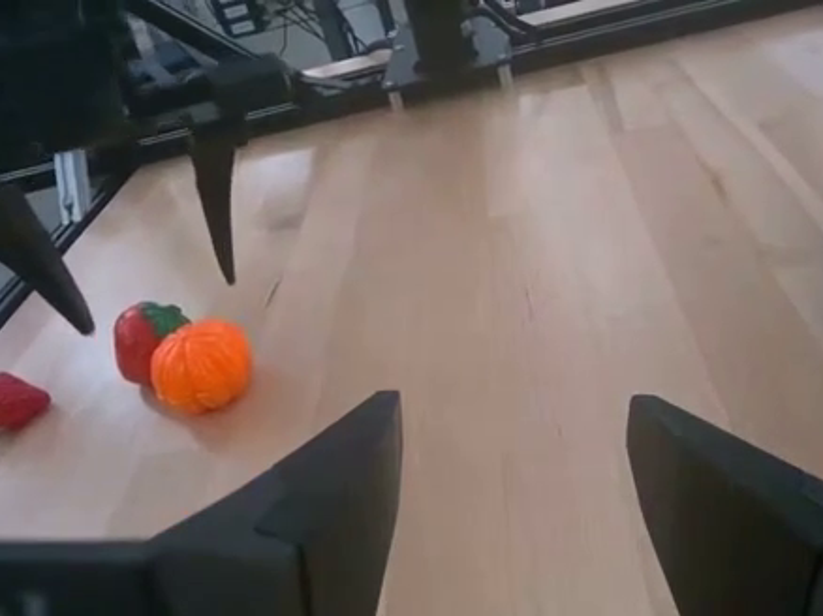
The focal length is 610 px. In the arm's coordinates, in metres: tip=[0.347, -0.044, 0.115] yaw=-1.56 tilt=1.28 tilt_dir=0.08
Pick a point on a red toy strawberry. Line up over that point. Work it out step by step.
Red toy strawberry: pixel (4, 402)
Spot straight below the gripper: below the image
Gap right in the image ≈ -0.302 m
Gap up in the image ≈ 0.176 m
Image right, in the arm's axes = (cos(yaw), sin(yaw)) = (cos(-1.56), sin(-1.56)) = (0.011, -1.000)
Image up, in the arm's axes = (-sin(yaw), cos(yaw)) = (1.000, 0.011)
Move = gap right · image right + gap up · image up = -0.302 · (0.011, -1.000) + 0.176 · (1.000, 0.011) = (0.173, 0.304) m
Goal = tip + move = (0.347, -0.044) + (0.173, 0.304) = (0.520, 0.260) m
Length of the move = √(0.173² + 0.304²) = 0.350 m
Lined up before moving (within 0.02 m)? 0.350 ≥ 0.02, so no
